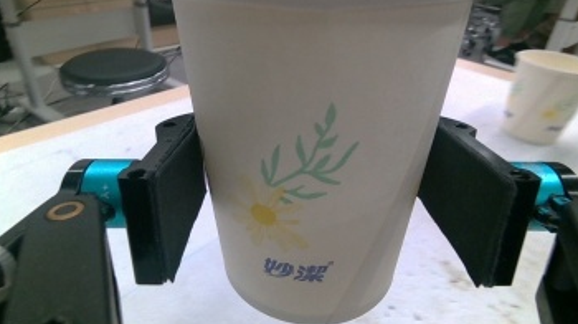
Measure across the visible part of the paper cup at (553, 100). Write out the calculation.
Actual size ≈ 9.4 cm
Opposite edges: (544, 142), (564, 53)
Size in the image = √((564 − 544)² + (142 − 53)²) = 91 px
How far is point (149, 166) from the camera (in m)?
0.075
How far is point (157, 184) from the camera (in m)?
0.073
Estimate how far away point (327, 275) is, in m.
0.088
